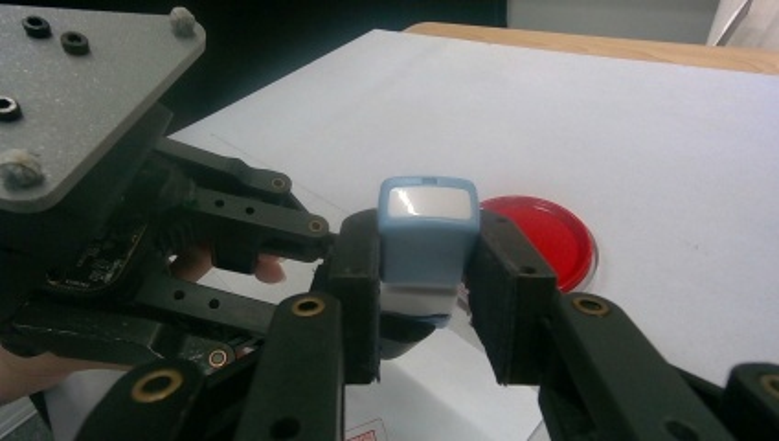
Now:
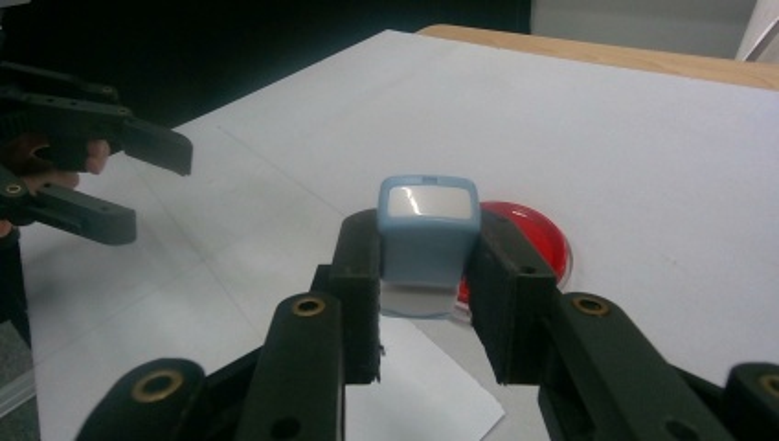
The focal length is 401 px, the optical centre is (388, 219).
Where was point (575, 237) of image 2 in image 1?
[598, 229]
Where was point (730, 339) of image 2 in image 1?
[762, 319]
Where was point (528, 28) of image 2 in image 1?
[505, 23]
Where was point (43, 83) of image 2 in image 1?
moved
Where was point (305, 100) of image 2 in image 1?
[300, 103]
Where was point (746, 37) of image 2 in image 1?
[715, 24]
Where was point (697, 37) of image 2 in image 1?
[668, 26]
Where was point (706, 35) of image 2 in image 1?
[677, 24]
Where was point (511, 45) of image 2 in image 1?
[501, 39]
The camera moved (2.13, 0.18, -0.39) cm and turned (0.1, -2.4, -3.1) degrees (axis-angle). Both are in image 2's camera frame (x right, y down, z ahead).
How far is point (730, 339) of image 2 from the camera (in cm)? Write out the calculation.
In image 1: (762, 319)
Lens distortion: small
Without the rotation = (762, 319) rotated by (-0.1, 2.4, 3.1) degrees = (789, 345)
Shift in x = 789 - 730 = 59 px
Pixels from centre = 789 - 388 = 401 px
Depth = (focal length * move right - pixels from centre * move ahead) / shift = (401 * 2.13 - 401 * (-0.39)) / 59 = (854.13 - (-156.39)) / 59 = 1010.52 / 59 = 17.1 cm
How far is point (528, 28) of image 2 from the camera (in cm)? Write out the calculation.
In image 1: (505, 23)
Lens distortion: small
Without the rotation = (505, 23) rotated by (-0.1, 2.4, 3.1) degrees = (534, 28)
Shift in x = 534 - 528 = 6 px, too small to triangulate
Estimated depth ≈ 161.4 cm
